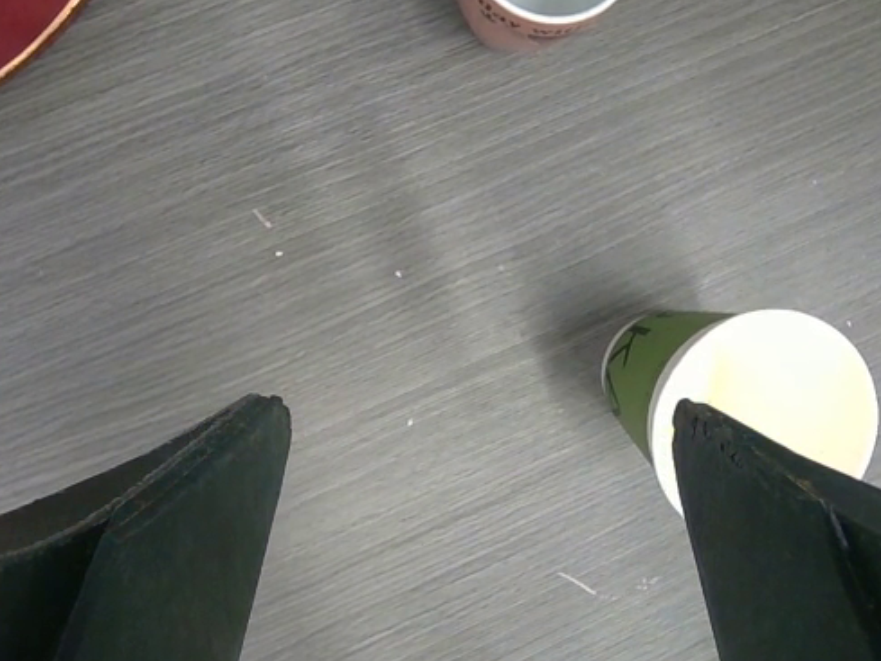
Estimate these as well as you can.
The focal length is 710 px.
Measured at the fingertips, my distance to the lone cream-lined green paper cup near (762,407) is 142 mm.
